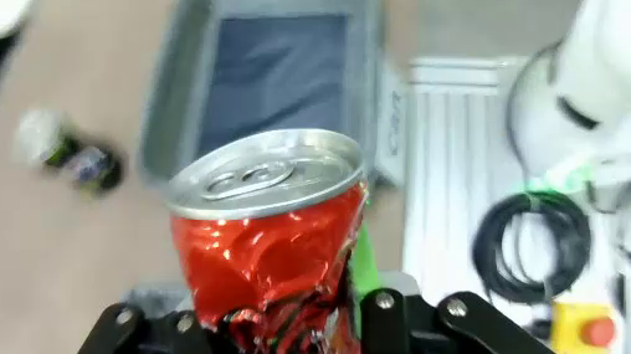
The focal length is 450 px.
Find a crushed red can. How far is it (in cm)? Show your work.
Position in the image: (266, 210)
Edge pixels: (185, 275), (345, 267)
Apparent size = √((345 − 185)² + (275 − 267)²) = 160 px
Actual size ≈ 4.3 cm
Depth = focal length × actual size / apparent size = 450 × 4.3 / 160 = 12.1 cm
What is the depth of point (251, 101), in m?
0.51
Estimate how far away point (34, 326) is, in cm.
44.6
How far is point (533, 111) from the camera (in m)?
0.52
